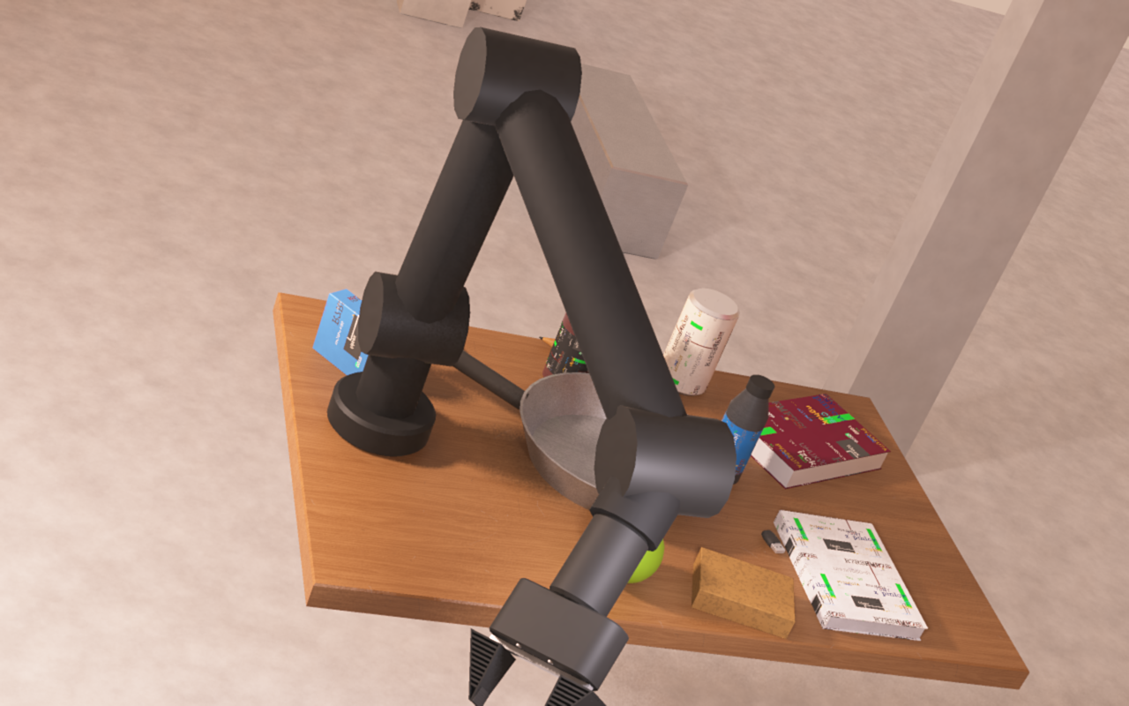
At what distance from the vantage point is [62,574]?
2498 mm

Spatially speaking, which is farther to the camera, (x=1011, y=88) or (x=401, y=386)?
(x=1011, y=88)

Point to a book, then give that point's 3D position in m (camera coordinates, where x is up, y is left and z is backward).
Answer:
(815, 442), at (-0.108, -0.304, -2.104)

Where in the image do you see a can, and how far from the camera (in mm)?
(699, 339), 2109 mm

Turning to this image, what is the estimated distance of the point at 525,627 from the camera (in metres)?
1.44

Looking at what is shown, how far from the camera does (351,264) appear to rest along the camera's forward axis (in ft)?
11.56

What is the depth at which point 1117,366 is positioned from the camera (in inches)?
172.13

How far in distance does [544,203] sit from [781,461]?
630mm

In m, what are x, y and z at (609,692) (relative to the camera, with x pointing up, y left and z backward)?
(-0.523, -0.069, -2.678)

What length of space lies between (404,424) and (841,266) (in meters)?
2.66

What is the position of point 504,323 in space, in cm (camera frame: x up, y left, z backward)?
(6.0, 12.1, -352.9)

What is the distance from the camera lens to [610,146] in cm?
394.0

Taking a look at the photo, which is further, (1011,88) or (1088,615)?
(1088,615)

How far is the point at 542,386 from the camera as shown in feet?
6.50

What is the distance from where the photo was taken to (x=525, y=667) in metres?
2.66

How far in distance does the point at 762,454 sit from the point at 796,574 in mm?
207

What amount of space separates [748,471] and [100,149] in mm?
2004

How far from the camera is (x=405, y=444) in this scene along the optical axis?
1830 mm

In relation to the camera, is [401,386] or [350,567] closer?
[350,567]
